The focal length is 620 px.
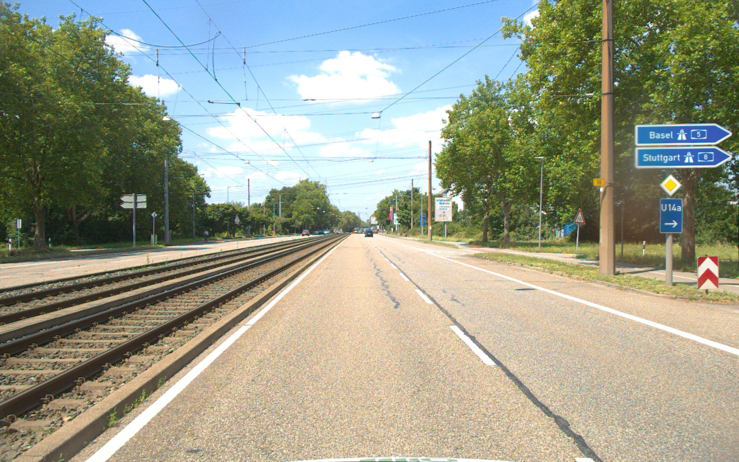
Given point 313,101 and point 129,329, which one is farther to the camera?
point 313,101

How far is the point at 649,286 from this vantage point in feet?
53.5

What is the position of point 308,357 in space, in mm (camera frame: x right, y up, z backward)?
(-817, -1510, -7578)

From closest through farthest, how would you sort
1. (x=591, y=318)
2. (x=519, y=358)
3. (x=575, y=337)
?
(x=519, y=358) < (x=575, y=337) < (x=591, y=318)

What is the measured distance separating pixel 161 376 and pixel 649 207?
211ft

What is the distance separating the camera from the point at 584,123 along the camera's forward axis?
960 inches

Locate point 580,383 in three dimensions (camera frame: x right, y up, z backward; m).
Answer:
(2.08, -1.51, -6.29)

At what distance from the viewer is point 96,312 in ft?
39.2

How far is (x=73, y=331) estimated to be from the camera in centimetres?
965

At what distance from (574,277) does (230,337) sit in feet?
49.8

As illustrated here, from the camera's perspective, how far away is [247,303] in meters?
13.1

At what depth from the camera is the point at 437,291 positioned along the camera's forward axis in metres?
15.9

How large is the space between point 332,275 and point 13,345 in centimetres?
1260

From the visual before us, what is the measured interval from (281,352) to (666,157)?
13468mm

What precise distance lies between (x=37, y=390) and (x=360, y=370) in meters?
3.34

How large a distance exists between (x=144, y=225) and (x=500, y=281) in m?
64.0

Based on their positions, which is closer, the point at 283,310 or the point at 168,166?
the point at 283,310

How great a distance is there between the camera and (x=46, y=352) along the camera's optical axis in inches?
326

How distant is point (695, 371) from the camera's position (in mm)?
6931

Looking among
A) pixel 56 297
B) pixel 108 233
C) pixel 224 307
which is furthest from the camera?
pixel 108 233

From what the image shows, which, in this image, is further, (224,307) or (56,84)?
(56,84)

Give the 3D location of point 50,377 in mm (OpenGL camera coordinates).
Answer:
(-3662, -1612, -7008)

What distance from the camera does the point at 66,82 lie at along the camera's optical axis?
44.4 metres
